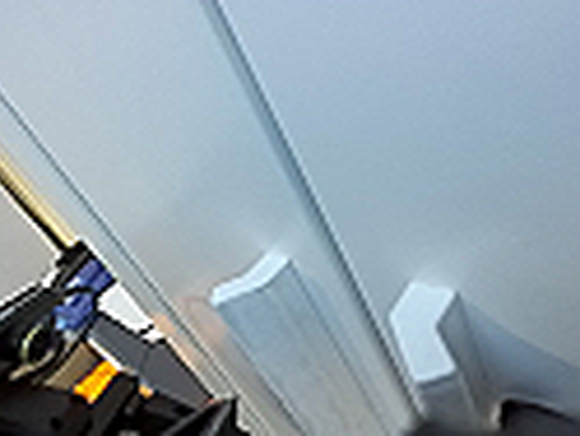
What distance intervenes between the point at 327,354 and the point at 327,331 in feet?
0.036

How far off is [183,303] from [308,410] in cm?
19.8

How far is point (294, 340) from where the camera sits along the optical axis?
0.169m

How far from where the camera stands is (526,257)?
8.9 centimetres

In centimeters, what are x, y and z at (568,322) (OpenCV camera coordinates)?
(6.5, 2.4, 9.2)

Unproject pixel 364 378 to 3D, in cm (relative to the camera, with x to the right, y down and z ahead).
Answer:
(3.3, 7.1, 17.9)

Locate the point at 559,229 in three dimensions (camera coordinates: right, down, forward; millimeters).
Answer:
(54, 2, 80)

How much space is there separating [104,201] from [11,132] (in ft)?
0.346

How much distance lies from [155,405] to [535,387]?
0.212 meters

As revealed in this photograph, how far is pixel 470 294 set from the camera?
107mm

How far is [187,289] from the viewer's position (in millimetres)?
314

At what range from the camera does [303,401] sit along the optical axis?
17.8cm

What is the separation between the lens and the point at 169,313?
403mm

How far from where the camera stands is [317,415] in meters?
0.182

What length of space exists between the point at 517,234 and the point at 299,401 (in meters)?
0.128

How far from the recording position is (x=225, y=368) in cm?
41.9

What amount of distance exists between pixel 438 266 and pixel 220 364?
361mm

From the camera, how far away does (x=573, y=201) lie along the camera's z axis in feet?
0.248
